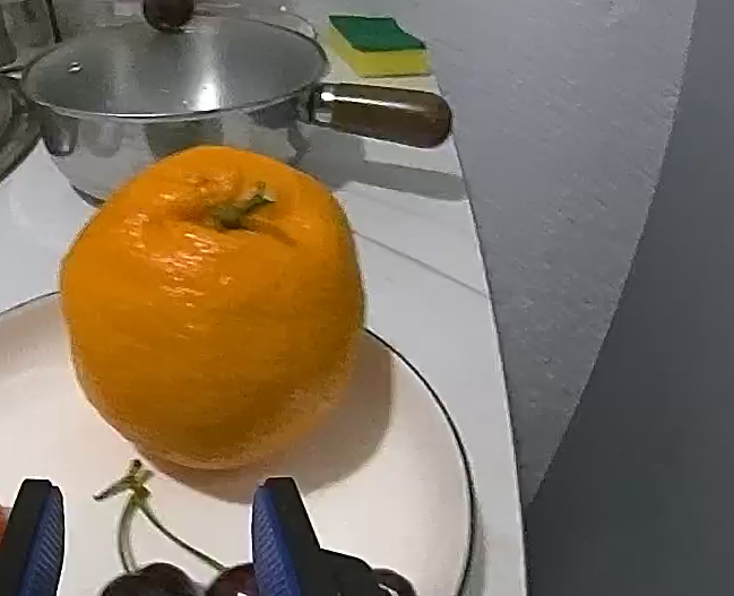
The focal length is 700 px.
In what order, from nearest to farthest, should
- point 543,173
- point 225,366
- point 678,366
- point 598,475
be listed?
point 225,366 → point 678,366 → point 598,475 → point 543,173

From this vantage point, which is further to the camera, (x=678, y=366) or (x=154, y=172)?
(x=678, y=366)

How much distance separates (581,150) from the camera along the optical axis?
681mm

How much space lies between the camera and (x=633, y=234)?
29.03 inches

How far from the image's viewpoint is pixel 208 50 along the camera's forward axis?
0.37 meters

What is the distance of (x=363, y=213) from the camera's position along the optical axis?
373 millimetres

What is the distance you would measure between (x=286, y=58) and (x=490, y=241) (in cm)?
41.6

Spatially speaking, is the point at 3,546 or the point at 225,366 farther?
the point at 225,366

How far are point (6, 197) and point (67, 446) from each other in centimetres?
20.4

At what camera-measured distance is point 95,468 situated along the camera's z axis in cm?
21.1

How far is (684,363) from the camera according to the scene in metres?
0.42

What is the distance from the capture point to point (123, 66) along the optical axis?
1.192 ft

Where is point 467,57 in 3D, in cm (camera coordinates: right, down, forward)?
(10.4, -22.2, 62.9)

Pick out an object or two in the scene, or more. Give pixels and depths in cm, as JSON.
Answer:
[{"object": "black-rimmed white plate", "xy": [428, 515], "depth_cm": 20.1}]

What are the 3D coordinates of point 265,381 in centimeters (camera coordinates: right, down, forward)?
(-2.5, 2.1, 17.3)

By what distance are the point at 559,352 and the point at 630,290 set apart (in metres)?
0.34

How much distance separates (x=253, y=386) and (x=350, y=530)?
0.07m

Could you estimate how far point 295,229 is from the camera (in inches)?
7.07
